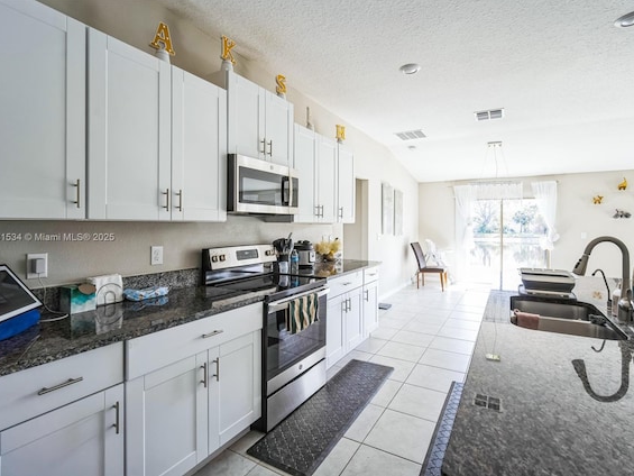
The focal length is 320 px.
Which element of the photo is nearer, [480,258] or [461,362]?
[461,362]

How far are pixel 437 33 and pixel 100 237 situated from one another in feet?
8.58

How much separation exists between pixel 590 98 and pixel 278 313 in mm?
4072

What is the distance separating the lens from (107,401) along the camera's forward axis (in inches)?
50.4

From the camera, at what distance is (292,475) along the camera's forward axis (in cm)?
175

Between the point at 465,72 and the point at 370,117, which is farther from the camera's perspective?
the point at 370,117

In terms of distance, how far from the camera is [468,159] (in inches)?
240

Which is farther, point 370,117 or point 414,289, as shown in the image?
point 414,289

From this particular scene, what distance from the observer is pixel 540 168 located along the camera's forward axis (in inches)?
246

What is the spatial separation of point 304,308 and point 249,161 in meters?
1.10

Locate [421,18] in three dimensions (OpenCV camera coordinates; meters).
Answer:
(0.72, -1.50, 2.18)

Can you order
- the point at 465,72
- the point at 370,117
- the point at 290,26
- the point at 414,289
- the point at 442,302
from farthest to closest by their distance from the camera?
the point at 414,289
the point at 442,302
the point at 370,117
the point at 465,72
the point at 290,26

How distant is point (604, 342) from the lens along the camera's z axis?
115cm

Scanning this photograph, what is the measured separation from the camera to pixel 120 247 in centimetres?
195

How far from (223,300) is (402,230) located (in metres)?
5.28

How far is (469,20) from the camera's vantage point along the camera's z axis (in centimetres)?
218

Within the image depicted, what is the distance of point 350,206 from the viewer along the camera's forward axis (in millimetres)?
3856

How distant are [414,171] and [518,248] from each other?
2.85m

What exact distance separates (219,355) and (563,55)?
11.3 feet

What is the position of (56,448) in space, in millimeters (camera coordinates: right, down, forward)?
(-900, 730, 1159)

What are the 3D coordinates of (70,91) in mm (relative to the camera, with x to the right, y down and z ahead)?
(-1064, -632, 1443)

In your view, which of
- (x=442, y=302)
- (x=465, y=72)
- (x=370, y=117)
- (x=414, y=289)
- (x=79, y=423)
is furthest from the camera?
(x=414, y=289)

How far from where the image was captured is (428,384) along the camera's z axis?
8.83 ft
